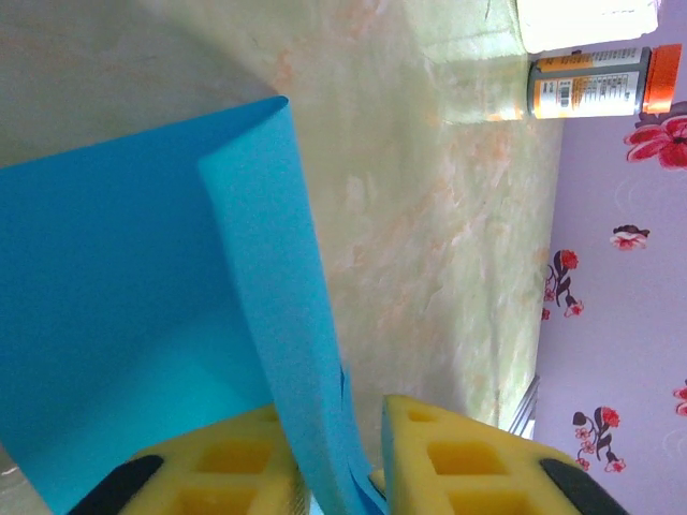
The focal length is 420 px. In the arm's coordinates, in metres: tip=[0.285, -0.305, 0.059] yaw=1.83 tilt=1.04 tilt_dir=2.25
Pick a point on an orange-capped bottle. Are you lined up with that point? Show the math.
Orange-capped bottle: at (590, 81)
Spot straight below the gripper: (233, 353)
Offset right in the picture ≈ 0.350 m
Offset up in the picture ≈ 0.141 m
Picture right, in the arm's axes = (cos(yaw), sin(yaw)) = (cos(1.83), sin(1.83)) = (-0.256, 0.967)
Picture up, in the arm's axes = (-sin(yaw), cos(yaw)) = (-0.967, -0.256)
Move = offset right × picture right + offset up × picture up = 0.350 × (-0.256, 0.967) + 0.141 × (-0.967, -0.256) = (-0.226, 0.302) m
Target = tip + move = (0.285, -0.305) + (-0.226, 0.302) = (0.059, -0.003) m
Length of the move = √((-0.226)² + 0.302²) = 0.377 m
Lined up (within 0.02 m)? 0.377 ≥ 0.02, so no
